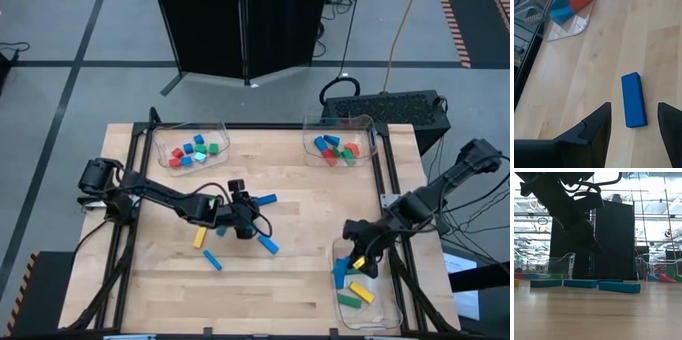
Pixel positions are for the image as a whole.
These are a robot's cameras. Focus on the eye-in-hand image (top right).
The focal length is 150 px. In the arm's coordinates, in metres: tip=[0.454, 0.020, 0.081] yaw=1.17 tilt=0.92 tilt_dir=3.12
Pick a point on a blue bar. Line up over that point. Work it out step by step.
Blue bar: pixel (633, 100)
Spot straight below the gripper: (662, 132)
Offset right in the picture ≈ -0.028 m
Offset up in the picture ≈ 0.039 m
Picture right, in the arm's axes = (cos(yaw), sin(yaw)) = (cos(1.17), sin(1.17)) = (0.390, 0.921)
Picture up, in the arm's axes = (-sin(yaw), cos(yaw)) = (-0.921, 0.390)
Move = offset right * picture right + offset up * picture up = -0.028 * (0.390, 0.921) + 0.039 * (-0.921, 0.390) = (-0.047, -0.011) m
Goal = tip + move = (0.454, 0.020) + (-0.047, -0.011) = (0.407, 0.009) m
Distance to move = sqrt((-0.047)^2 + (-0.011)^2) = 0.048 m
Lined up to begin with (within 0.02 m)? 0.048 >= 0.02, so no
